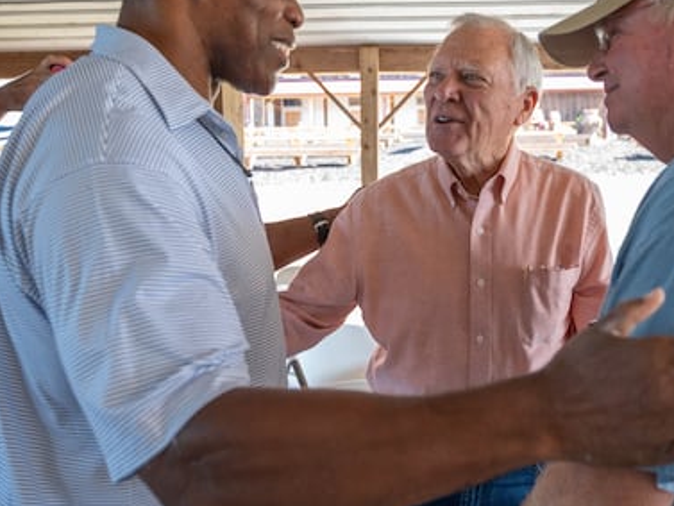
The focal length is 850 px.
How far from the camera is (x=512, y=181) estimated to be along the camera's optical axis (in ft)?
8.00

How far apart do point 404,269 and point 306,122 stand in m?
17.0

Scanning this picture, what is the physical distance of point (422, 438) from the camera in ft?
2.71

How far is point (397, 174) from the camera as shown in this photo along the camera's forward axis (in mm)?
2565

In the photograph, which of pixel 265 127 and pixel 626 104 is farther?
pixel 265 127

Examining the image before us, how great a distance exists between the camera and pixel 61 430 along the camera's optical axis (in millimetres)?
1154

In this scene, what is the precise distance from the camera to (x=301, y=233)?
2486 millimetres

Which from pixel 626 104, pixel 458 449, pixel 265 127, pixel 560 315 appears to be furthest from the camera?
pixel 265 127

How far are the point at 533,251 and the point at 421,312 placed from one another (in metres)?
0.36

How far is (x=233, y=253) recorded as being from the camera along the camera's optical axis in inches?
50.4

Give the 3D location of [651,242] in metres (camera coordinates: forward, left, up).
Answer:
(1.03, -0.39, 0.01)

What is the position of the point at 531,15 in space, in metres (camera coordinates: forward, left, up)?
(7.13, -1.68, 2.05)

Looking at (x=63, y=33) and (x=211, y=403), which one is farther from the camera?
(x=63, y=33)

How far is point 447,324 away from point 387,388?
27 cm

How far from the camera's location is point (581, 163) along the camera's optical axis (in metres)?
16.4

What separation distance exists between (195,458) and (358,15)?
265 inches

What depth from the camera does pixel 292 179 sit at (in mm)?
15513

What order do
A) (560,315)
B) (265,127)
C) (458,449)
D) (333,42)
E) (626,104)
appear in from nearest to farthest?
(458,449), (626,104), (560,315), (333,42), (265,127)

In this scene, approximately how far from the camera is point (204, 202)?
46.8 inches

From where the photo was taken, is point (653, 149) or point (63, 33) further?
point (63, 33)

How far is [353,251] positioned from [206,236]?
4.66 feet

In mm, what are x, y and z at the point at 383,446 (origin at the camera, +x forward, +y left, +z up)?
(828, -46, -187)

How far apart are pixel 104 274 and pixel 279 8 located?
665mm
